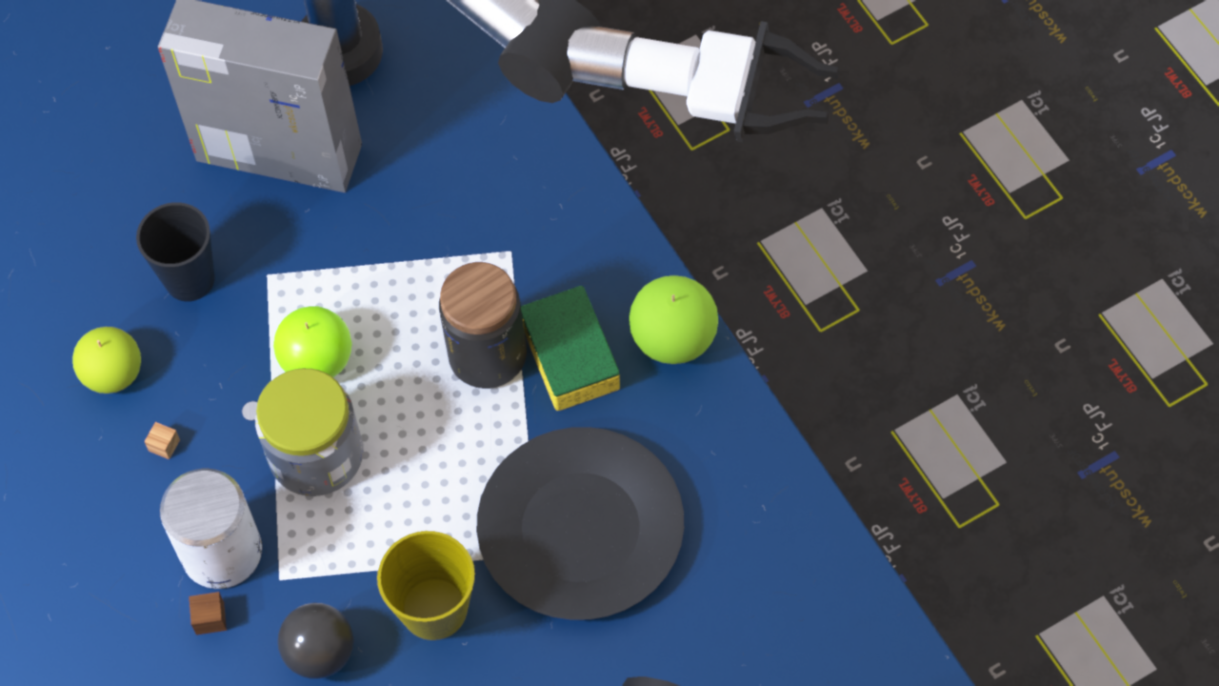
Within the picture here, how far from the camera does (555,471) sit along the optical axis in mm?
2388

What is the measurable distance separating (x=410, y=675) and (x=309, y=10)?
65.4 centimetres

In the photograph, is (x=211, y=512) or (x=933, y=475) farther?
(x=933, y=475)

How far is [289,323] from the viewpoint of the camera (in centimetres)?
240.1

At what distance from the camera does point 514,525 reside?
2365mm

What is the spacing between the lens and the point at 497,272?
2.346 meters

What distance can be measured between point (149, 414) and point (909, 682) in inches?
29.38

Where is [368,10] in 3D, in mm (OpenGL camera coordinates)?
(-241, 331, -2591)

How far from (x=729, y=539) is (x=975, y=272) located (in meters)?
0.912

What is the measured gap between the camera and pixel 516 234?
2508 mm

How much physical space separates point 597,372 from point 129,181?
20.34 inches

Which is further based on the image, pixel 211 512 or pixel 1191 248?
pixel 1191 248

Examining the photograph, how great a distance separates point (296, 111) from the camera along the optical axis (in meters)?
2.413

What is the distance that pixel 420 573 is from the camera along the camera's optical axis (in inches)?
91.88

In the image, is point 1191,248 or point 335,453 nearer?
point 335,453

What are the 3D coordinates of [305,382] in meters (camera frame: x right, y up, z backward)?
(-0.273, -0.035, -2.329)

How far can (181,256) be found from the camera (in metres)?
2.498

